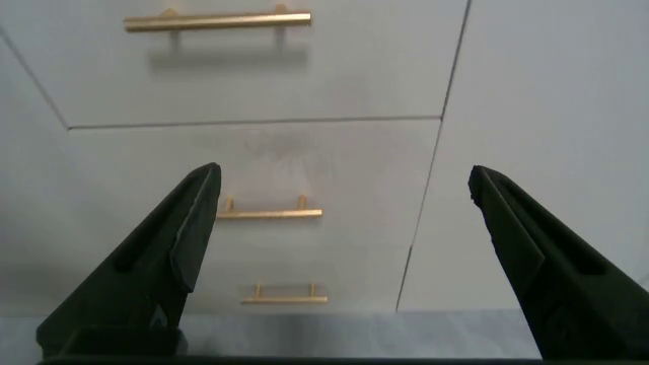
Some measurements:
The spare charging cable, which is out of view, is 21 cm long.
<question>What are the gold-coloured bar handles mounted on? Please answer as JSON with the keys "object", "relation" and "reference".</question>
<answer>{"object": "gold-coloured bar handles", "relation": "on", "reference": "white drawer fronts"}</answer>
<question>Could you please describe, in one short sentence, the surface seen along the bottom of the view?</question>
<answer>It is a plain greyish floor.</answer>
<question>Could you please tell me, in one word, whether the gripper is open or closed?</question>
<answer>Open</answer>
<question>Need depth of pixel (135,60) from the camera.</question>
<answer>Approximately 11.4 in.</answer>
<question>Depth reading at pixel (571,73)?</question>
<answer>Approximately 12.4 in.</answer>
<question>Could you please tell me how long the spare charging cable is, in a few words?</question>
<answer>21 cm long</answer>
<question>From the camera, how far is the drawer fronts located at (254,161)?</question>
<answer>Approximately 14.9 in.</answer>
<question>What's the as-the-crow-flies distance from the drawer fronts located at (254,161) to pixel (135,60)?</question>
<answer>Approximately 5.9 in.</answer>
